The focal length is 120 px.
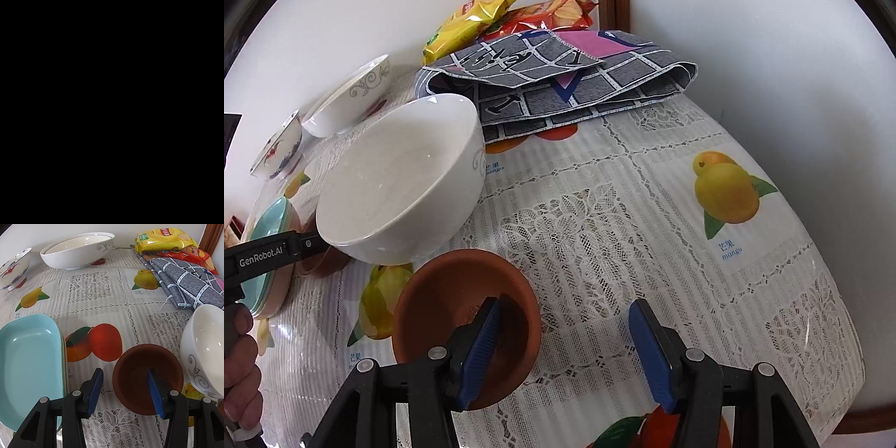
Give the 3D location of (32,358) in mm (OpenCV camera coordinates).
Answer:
(-108, 28, 127)

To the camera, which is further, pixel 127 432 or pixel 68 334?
pixel 68 334

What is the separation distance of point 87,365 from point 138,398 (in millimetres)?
71

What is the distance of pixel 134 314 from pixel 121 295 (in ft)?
0.147

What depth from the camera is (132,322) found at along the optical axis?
0.162m

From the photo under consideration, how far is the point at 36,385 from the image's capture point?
0.114 m

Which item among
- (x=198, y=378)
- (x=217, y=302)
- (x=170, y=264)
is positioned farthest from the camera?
(x=170, y=264)

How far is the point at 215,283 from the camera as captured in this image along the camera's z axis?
0.581 ft

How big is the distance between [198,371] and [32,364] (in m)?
0.189

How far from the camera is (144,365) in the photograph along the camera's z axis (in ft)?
0.400

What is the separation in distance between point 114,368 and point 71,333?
85mm

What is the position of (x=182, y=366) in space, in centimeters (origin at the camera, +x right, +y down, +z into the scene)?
(8.1, 3.5, 11.2)

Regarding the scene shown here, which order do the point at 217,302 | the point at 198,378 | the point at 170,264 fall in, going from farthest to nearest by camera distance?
the point at 170,264
the point at 217,302
the point at 198,378

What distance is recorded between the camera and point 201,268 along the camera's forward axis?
18.1 centimetres

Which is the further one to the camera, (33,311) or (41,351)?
(33,311)

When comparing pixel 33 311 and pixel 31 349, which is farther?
pixel 33 311

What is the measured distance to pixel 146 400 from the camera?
0.099 metres

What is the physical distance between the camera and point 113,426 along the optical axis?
0.325 feet

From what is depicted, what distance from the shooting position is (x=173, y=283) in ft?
0.553

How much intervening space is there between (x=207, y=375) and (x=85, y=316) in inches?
6.59

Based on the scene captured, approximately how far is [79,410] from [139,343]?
11.3 centimetres

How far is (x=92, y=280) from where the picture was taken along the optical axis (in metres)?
0.210

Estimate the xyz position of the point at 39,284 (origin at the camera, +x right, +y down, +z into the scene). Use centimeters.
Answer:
(-18.0, -12.5, 22.1)
